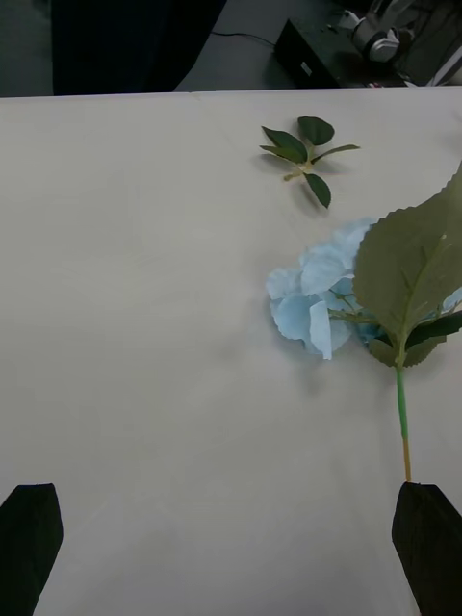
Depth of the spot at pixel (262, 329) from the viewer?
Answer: Depth: 28.3 cm.
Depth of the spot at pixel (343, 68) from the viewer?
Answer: Maybe 202.3 cm.
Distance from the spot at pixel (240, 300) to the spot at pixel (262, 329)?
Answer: 2.7 cm or so.
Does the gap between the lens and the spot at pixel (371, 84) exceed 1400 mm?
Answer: yep
